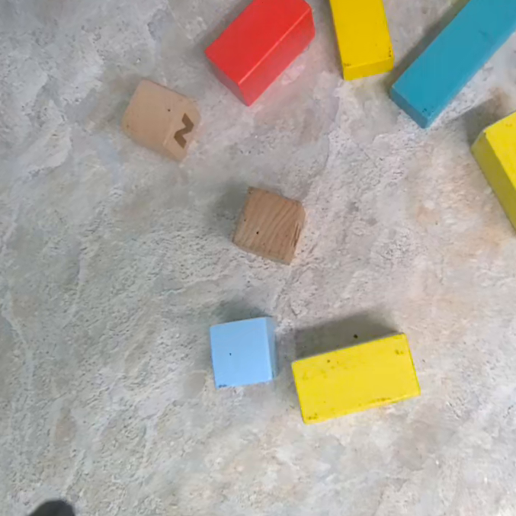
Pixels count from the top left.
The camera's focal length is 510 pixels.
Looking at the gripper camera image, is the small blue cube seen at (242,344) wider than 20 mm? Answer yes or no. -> yes
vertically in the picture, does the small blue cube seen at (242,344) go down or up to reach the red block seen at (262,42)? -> up
